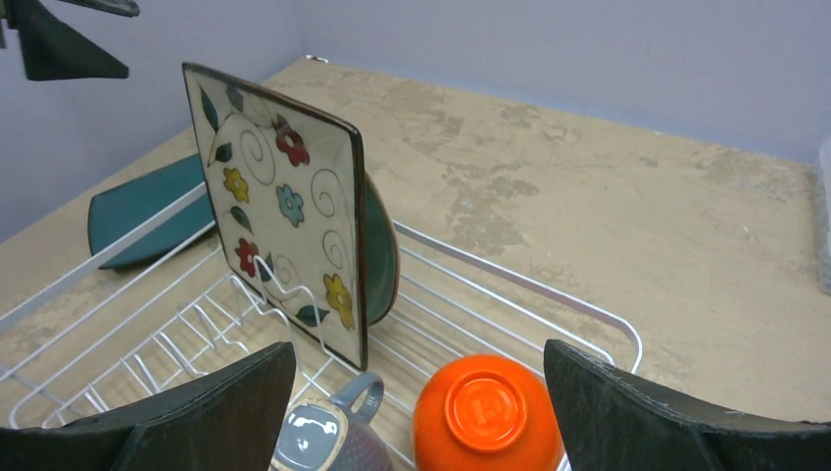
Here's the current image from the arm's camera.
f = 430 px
Q: Is the orange bowl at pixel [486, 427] sitting left or right of the fingertips?
A: Right.
Q: Is the gap between the fingertips and the large square flower-patterned ceramic plate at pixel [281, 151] smaller than 10 centimetres? Reply YES or NO.
A: NO.
Q: Figure out the distance from the fingertips to the grey cup. Measure in centimeters. No need to be exact. Don't use digits.
A: Twelve centimetres.
